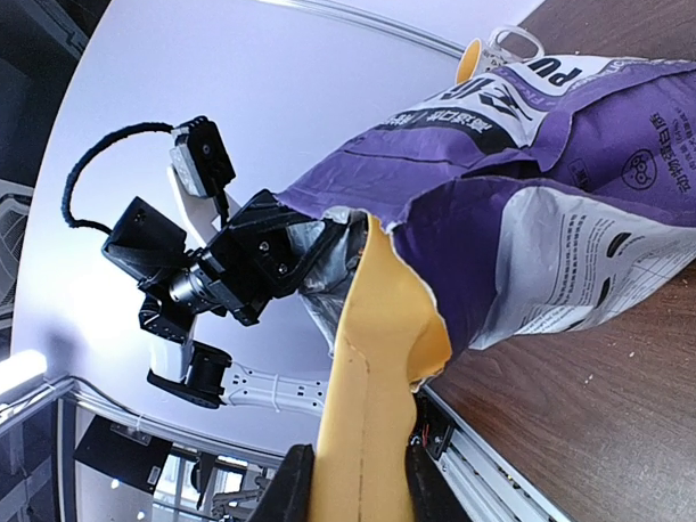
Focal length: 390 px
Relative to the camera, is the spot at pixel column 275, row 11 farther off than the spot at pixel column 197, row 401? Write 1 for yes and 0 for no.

1

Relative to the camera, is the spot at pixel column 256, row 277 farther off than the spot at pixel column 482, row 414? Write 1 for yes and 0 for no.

0

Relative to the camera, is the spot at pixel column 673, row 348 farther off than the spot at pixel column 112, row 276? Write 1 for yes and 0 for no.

0

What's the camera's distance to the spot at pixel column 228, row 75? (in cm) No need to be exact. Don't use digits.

Seventy-four centimetres.

